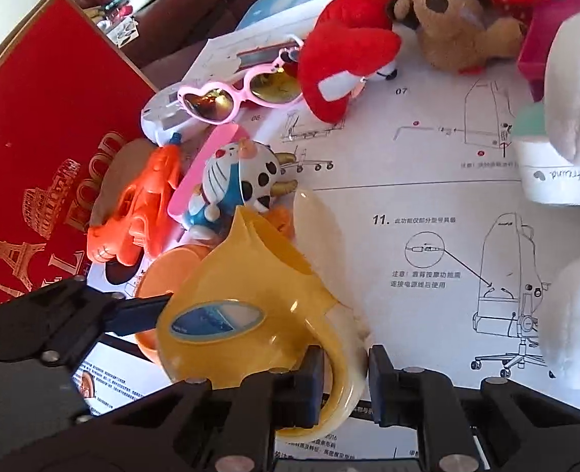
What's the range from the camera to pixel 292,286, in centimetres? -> 14.7 cm
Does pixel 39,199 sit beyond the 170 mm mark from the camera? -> yep
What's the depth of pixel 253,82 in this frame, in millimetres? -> 290 mm
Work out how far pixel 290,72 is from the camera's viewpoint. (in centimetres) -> 29.9 cm
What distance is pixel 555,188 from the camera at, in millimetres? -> 124 mm
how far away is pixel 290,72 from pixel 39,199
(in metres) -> 0.269 m
